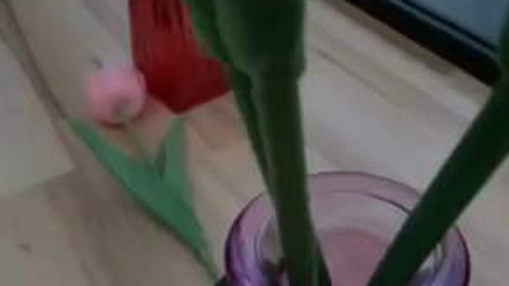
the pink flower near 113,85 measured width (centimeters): 3.4
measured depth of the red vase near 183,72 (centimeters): 34.0
